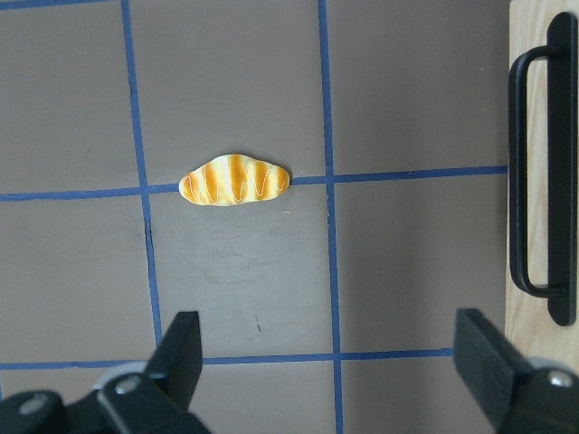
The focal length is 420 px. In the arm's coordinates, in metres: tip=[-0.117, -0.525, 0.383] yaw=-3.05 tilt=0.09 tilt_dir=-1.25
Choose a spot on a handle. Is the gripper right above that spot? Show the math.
Handle: pixel (559, 51)
Going straight down, the gripper lands at: (319, 210)
Error right in the image ~ 0.172 m
Error up in the image ~ 0.136 m
Image right, in the arm's axes = (cos(yaw), sin(yaw)) = (cos(-3.05), sin(-3.05)) = (-0.996, -0.091)
Image up, in the arm's axes = (-sin(yaw), cos(yaw)) = (0.091, -0.996)
Move = error right * image right + error up * image up = 0.172 * (-0.996, -0.091) + 0.136 * (0.091, -0.996) = (-0.159, -0.151) m
New position = tip + move = (-0.117, -0.525) + (-0.159, -0.151) = (-0.276, -0.676) m
Distance to move = sqrt((-0.159)**2 + (-0.151)**2) = 0.219 m
Lined up (within 0.02 m)? 0.219 >= 0.02, so no
